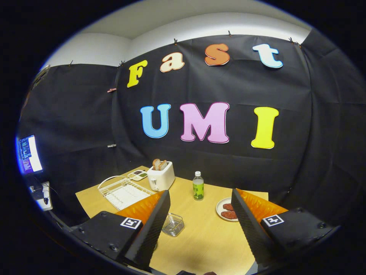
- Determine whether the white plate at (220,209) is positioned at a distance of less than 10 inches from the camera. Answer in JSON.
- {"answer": false}
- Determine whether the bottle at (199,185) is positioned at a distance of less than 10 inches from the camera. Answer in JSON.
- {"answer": false}
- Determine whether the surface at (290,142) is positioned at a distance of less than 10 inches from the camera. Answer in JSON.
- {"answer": false}
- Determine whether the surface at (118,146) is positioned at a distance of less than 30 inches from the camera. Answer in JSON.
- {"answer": false}
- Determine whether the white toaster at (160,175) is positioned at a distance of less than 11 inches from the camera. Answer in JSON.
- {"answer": false}
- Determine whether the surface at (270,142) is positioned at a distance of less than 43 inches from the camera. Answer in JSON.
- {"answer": true}
